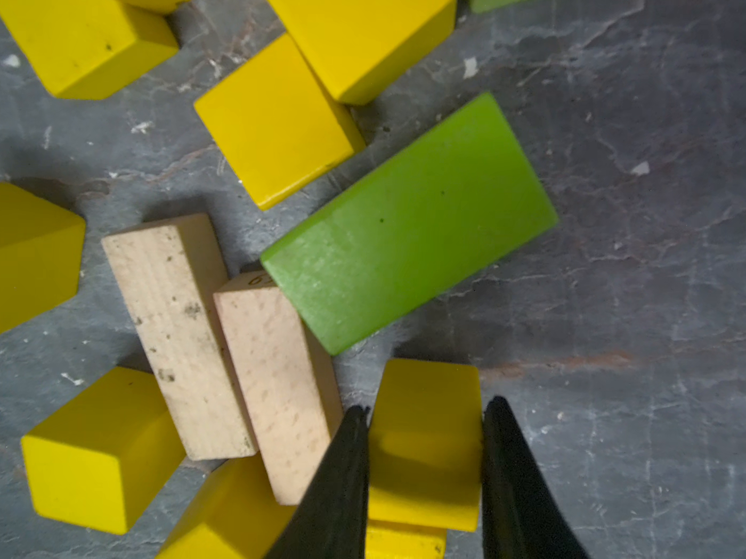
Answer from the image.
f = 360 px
[INFO] closest between the green block at pixel (453,203) and the yellow bar block at pixel (105,451): The green block
[INFO] distance from the green block at pixel (453,203) to the yellow bar block at pixel (105,451): 11.9 centimetres
[INFO] the green block at pixel (453,203)_width: 3.0 centimetres
